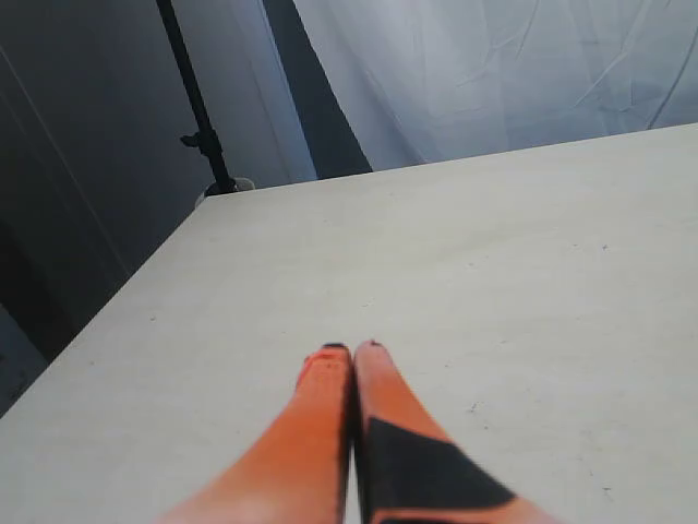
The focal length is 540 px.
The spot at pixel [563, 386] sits 34.5 cm from the camera.
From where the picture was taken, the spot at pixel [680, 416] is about 30.8 cm away.
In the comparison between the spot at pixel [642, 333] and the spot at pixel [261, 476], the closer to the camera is the spot at pixel [261, 476].
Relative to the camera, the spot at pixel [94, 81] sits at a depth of 108.9 cm.
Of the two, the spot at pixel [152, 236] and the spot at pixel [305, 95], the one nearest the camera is the spot at pixel [305, 95].
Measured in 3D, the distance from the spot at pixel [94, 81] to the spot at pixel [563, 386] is 106.7 cm.
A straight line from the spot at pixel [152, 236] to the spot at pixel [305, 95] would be 57.8 cm long.
